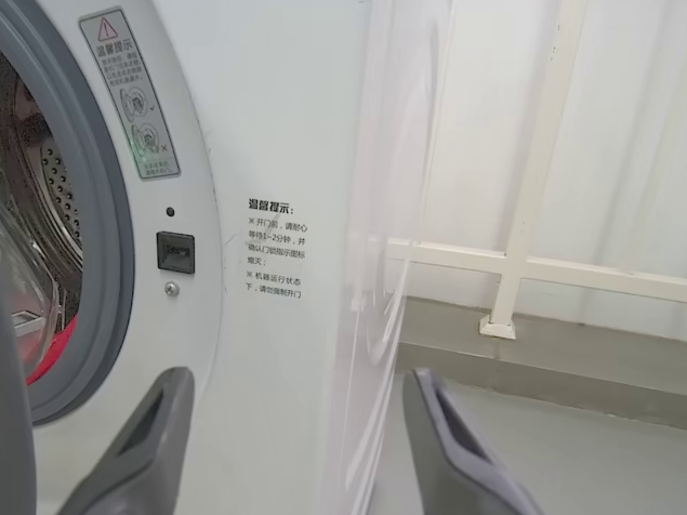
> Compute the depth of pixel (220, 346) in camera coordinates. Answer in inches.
11.1 inches
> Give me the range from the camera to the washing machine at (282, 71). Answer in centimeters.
23.7 centimeters
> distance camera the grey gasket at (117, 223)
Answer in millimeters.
296 millimeters
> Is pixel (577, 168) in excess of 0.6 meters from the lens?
yes
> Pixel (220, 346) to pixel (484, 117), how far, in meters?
1.102 meters
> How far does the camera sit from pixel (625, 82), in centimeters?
119.0 centimeters
